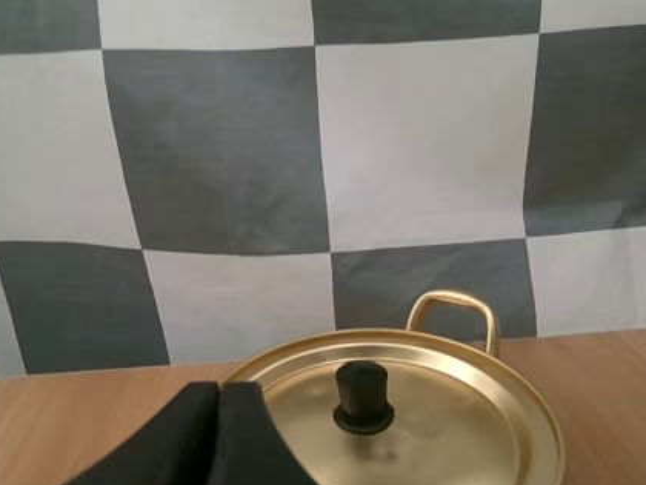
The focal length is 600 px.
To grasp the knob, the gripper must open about 2.1 cm.
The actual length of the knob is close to 3.3 cm.
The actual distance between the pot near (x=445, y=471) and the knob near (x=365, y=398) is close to 4.5 cm.
